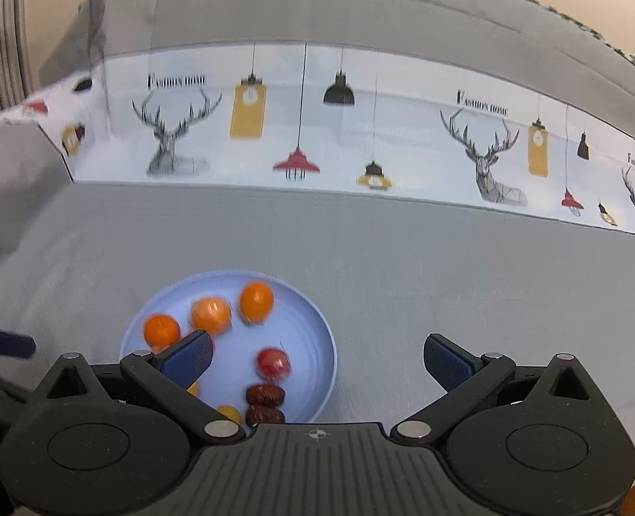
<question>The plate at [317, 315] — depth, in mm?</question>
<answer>308 millimeters</answer>
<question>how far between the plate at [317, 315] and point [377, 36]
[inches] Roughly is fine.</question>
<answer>21 inches</answer>
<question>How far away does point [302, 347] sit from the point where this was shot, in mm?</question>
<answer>302 millimeters</answer>
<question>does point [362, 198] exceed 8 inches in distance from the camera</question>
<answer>Yes</answer>
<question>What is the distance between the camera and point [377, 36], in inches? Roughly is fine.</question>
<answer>20 inches</answer>
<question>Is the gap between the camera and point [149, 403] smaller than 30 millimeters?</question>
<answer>No</answer>
